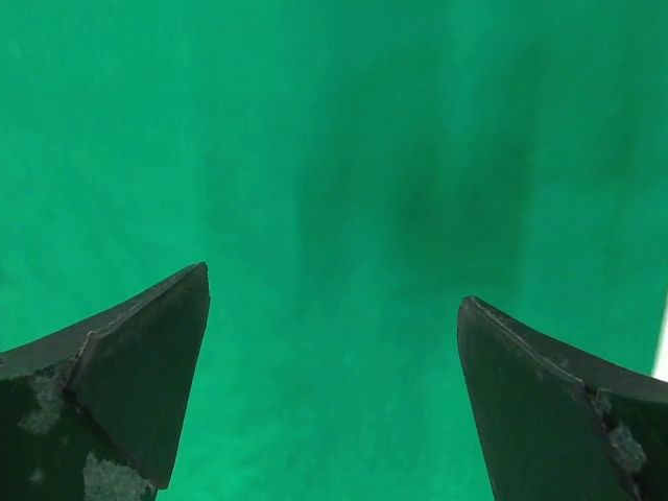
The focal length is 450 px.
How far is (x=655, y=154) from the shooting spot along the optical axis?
0.552ft

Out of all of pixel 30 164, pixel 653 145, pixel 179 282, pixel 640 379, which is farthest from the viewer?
pixel 30 164

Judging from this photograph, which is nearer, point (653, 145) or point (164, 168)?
point (653, 145)

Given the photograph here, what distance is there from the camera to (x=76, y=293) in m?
0.275

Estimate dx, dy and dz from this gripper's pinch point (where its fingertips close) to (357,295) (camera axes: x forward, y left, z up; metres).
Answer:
(0.067, -0.013, -0.004)

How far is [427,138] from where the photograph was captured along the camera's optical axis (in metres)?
0.194

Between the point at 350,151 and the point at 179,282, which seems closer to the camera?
the point at 179,282

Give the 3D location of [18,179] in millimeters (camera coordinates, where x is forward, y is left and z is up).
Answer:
(273, 192, 44)

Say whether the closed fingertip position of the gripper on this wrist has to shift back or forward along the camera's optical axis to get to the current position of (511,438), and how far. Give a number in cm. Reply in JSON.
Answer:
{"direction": "back", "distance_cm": 4.7}

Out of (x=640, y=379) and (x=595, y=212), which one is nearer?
(x=640, y=379)

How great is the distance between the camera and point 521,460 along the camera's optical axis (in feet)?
0.318

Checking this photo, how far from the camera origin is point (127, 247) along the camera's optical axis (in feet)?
0.839

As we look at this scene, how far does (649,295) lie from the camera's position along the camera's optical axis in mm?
177

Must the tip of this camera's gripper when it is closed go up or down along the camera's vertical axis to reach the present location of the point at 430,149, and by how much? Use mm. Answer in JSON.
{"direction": "up", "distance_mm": 61}

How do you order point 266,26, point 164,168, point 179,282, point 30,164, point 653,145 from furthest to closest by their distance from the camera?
1. point 30,164
2. point 164,168
3. point 266,26
4. point 653,145
5. point 179,282

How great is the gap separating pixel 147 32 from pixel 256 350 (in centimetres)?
17.2

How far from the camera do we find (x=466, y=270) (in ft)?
0.650

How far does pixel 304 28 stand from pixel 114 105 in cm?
11.4

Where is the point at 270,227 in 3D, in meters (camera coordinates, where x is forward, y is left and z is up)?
(0.225, 0.031, 0.012)

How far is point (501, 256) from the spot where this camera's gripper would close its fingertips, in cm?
8.7

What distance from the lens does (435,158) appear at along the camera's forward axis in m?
0.194

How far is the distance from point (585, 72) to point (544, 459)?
0.148 meters

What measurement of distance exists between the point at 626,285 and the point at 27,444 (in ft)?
0.651

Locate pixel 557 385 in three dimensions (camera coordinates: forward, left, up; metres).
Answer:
(0.081, -0.041, -0.025)

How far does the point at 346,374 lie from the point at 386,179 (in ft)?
0.323

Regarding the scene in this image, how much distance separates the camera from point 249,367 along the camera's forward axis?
244 mm
